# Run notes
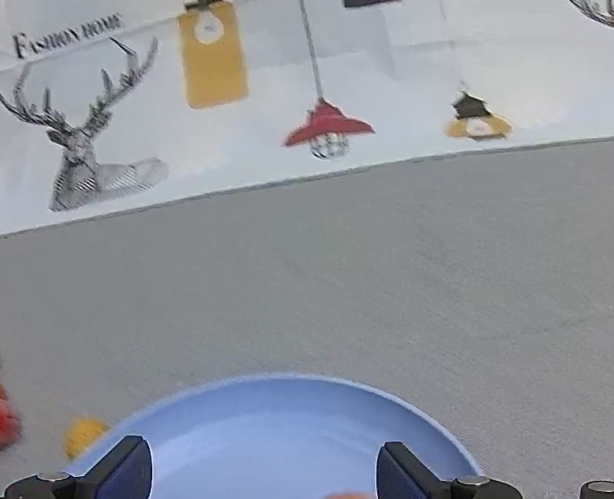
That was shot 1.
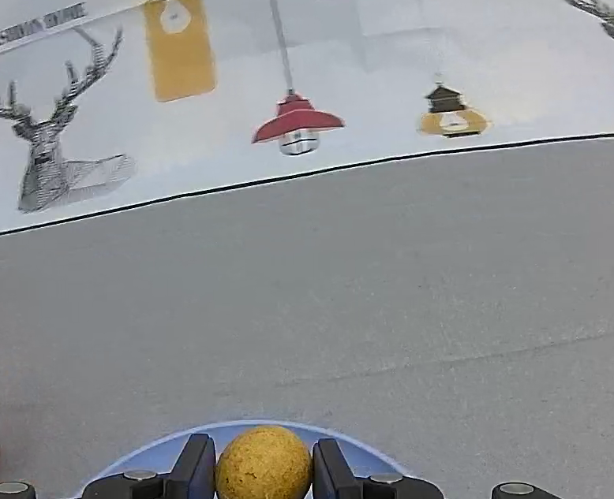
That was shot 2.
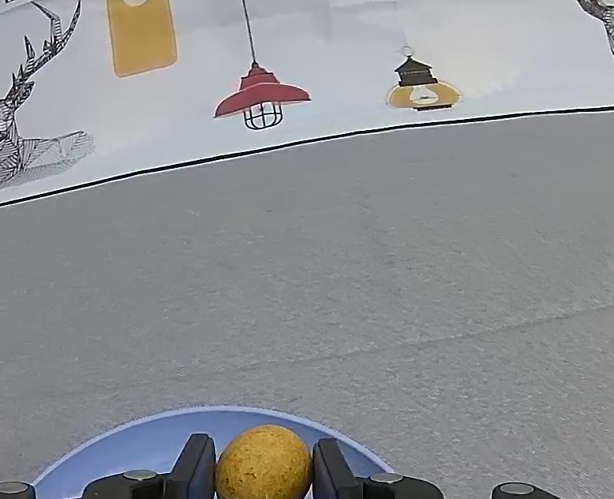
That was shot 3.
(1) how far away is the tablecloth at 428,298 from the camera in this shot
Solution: 325 mm
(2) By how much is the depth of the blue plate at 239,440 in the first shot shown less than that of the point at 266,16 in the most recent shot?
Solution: 244 mm
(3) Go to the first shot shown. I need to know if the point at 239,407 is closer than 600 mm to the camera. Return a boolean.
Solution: true
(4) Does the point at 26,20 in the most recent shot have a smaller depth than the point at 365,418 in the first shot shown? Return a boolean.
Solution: false
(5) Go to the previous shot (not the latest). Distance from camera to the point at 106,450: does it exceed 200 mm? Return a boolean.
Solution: true
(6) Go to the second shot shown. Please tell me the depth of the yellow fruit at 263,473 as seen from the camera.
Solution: 123 mm
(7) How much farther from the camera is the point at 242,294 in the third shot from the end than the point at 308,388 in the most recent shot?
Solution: 92 mm
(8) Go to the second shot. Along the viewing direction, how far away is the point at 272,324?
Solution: 361 mm
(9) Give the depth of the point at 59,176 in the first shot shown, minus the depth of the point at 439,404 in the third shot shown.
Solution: 296 mm
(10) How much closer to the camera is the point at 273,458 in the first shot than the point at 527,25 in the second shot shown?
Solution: 268 mm
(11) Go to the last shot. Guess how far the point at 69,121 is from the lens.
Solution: 511 mm
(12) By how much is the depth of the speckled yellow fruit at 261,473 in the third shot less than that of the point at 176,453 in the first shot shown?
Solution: 141 mm
